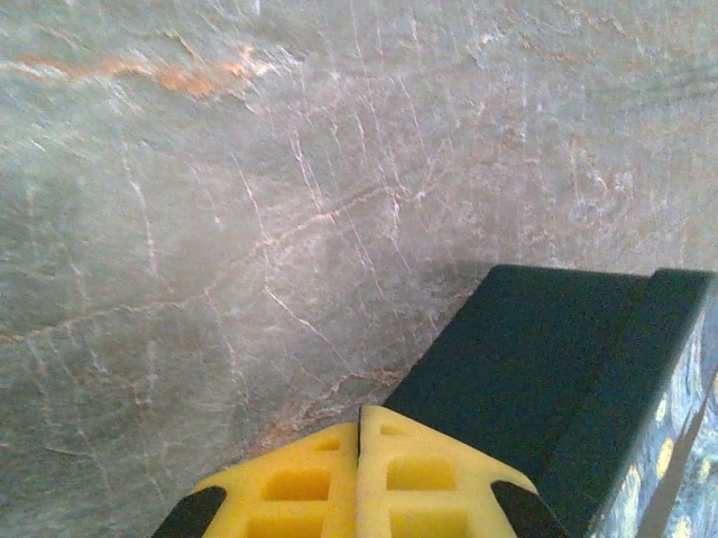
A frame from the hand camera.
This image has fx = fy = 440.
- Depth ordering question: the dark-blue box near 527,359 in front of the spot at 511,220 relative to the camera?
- yes
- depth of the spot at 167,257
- ~10.6 centimeters
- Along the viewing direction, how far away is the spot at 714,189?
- ~37.8 centimeters
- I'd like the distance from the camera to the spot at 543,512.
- ~5.6 centimeters
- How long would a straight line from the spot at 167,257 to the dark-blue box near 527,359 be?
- ~10.8 centimeters
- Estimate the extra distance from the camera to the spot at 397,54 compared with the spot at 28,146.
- ~5.8 centimeters
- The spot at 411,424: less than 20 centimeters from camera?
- yes
